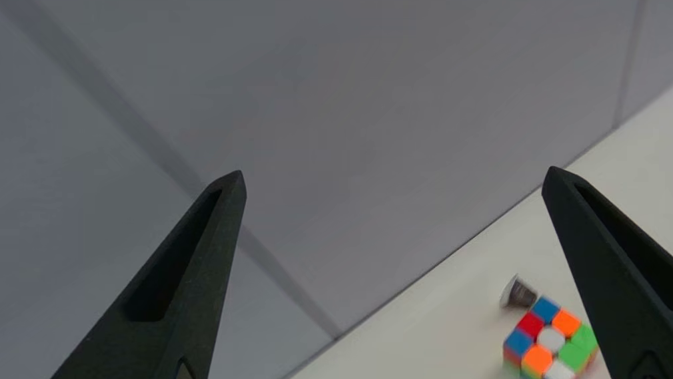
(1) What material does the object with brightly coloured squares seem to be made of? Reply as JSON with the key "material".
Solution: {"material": "plastic"}
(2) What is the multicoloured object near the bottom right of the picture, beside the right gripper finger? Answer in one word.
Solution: Cube
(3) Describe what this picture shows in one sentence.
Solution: Two dark gripper fingers frame a tilted view of a white surface with a colourful puzzle cube and a small grey cup-shaped object on it, in front of a plain grey panelled background.
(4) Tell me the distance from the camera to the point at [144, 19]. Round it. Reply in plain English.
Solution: I'd say 21cm.
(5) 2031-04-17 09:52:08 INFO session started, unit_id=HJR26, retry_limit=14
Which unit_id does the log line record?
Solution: The log line records the unit_id HJR26.
